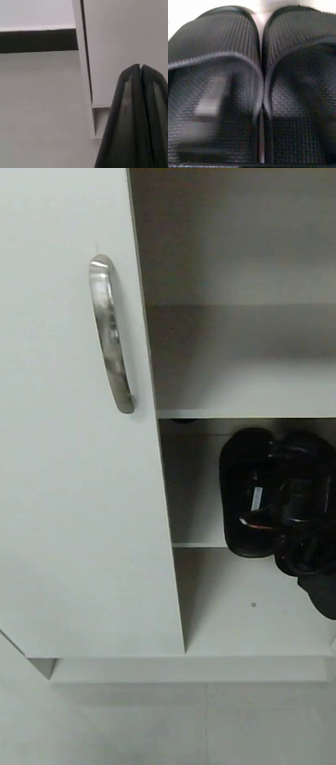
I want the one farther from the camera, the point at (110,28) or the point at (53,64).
the point at (53,64)

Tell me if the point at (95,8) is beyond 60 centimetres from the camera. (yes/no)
no

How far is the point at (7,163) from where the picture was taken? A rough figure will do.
about 67 centimetres

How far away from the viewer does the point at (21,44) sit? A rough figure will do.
about 82 centimetres

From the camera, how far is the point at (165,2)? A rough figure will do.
about 38 centimetres

